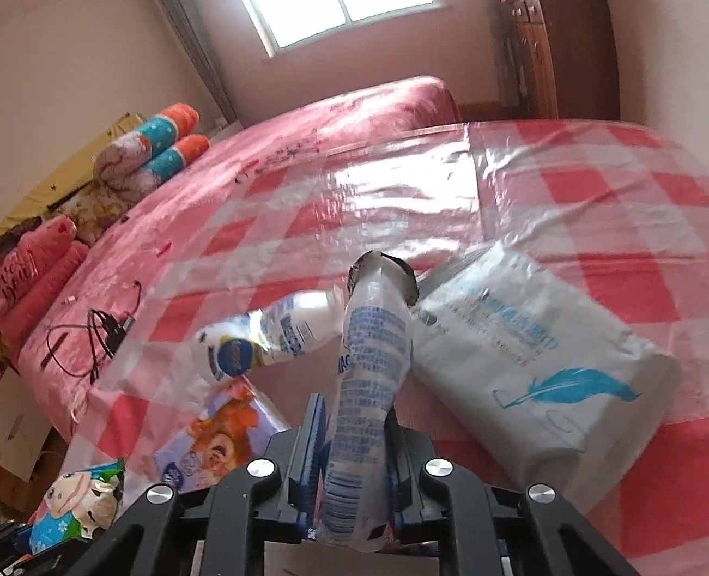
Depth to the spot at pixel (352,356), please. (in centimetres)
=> The spot at pixel (352,356) sits about 9 centimetres away.
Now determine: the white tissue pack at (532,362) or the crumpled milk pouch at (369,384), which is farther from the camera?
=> The white tissue pack, I'd say.
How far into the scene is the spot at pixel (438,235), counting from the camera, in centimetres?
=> That's 24 centimetres.
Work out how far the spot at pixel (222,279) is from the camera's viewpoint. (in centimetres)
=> That's 30 centimetres.
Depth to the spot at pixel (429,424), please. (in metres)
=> Close to 0.14 metres.
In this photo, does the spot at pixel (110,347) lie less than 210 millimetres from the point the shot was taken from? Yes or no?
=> no
